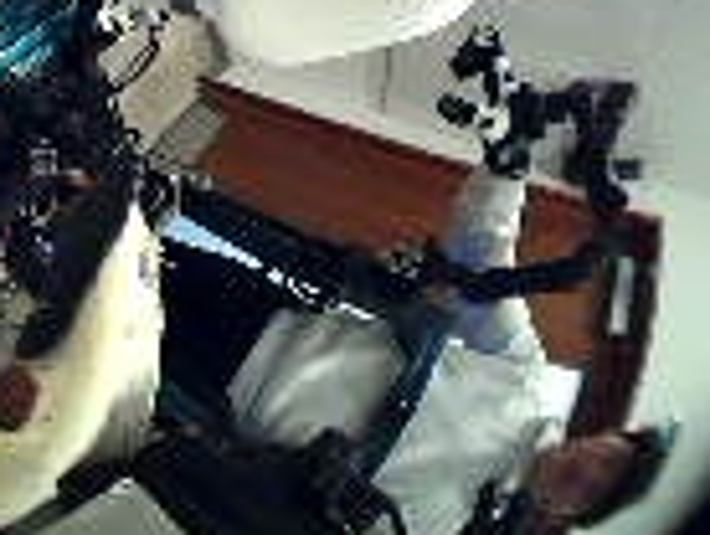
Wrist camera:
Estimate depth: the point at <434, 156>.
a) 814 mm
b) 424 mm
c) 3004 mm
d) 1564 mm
d
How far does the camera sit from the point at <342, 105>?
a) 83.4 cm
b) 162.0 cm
b
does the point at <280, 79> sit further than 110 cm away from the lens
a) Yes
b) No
a
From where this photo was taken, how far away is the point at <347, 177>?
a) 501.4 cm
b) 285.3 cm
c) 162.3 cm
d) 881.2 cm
c
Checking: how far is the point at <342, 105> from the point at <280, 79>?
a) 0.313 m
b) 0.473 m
a
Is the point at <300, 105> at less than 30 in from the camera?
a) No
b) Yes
a
